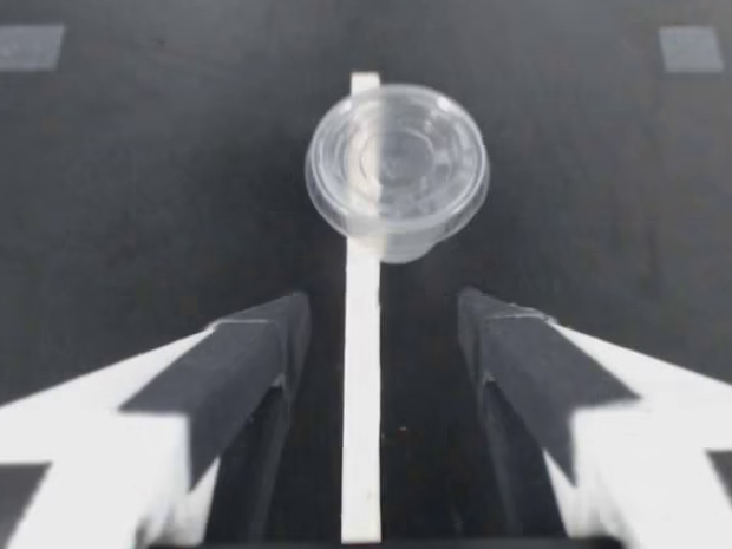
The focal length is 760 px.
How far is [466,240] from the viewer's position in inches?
8.22

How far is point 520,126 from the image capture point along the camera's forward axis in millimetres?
226

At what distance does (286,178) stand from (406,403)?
0.074 m

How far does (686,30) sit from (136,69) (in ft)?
0.576

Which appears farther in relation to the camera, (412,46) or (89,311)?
(412,46)

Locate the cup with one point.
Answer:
(394,171)

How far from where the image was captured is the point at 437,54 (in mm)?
237

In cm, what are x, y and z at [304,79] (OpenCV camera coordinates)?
(-1.9, -6.0, 23.4)

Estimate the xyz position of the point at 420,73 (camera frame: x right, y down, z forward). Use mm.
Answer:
(17, -62, 234)

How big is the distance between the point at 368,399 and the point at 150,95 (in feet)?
0.385

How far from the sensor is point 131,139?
0.226 m

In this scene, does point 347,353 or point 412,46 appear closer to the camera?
point 347,353

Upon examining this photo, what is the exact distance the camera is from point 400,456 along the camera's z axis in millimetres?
184

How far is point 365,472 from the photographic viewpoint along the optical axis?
182 millimetres

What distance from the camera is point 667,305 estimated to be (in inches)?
7.83

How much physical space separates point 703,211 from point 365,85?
0.106 meters

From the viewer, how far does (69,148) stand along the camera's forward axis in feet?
0.738

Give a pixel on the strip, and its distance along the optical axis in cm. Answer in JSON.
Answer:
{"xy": [363, 385], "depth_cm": 19.2}
